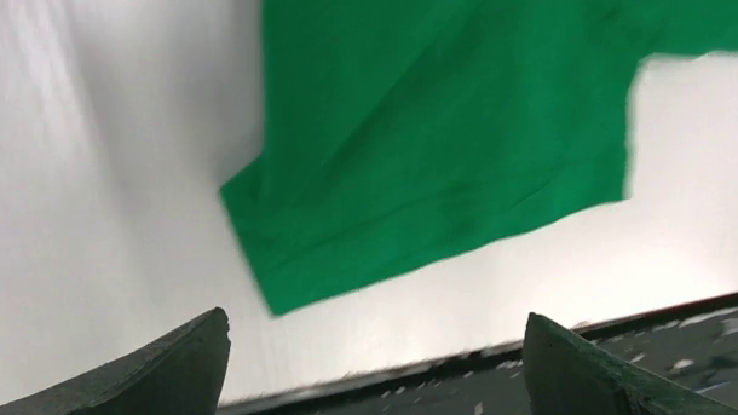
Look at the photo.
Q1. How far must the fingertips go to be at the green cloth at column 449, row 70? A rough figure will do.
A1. 4 in

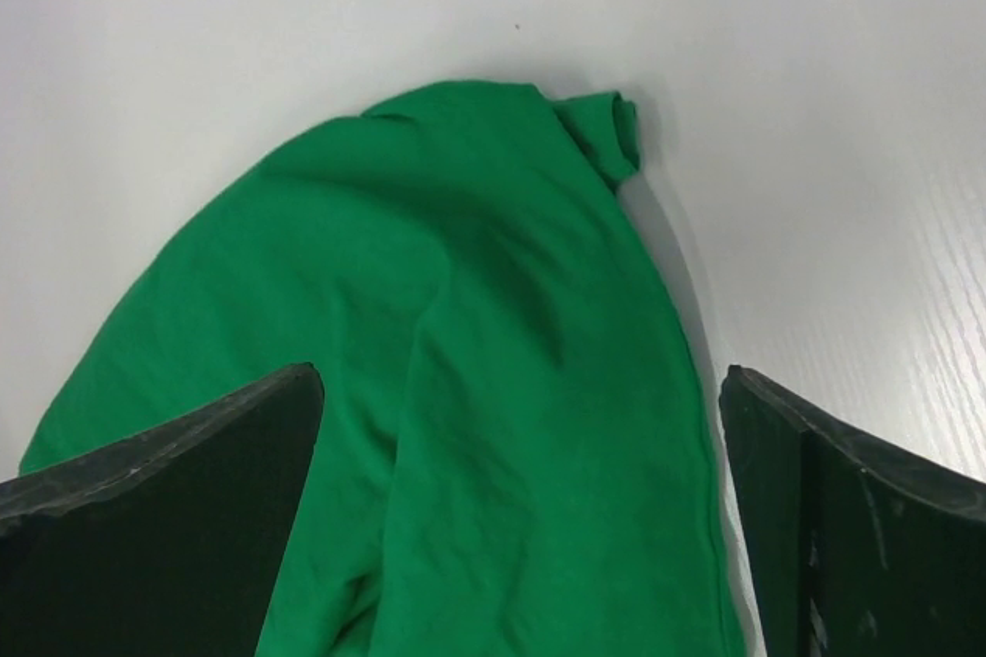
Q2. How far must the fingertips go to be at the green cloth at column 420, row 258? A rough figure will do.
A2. 5 in

